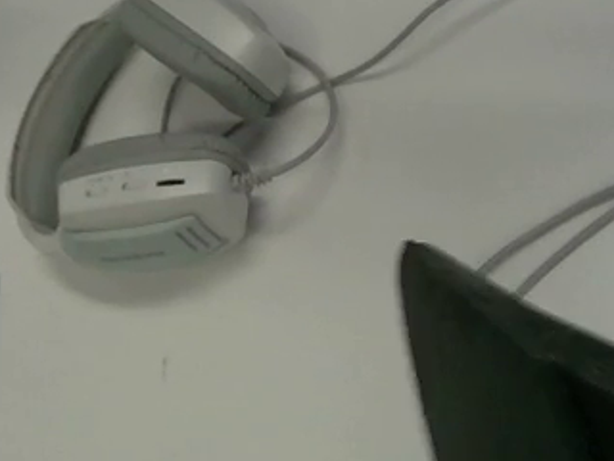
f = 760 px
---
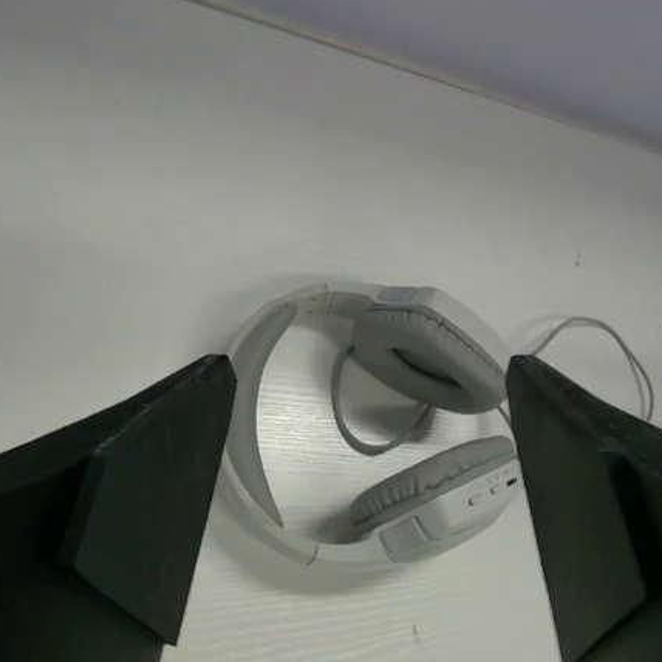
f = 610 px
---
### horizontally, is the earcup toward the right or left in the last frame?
right

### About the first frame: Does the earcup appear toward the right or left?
left

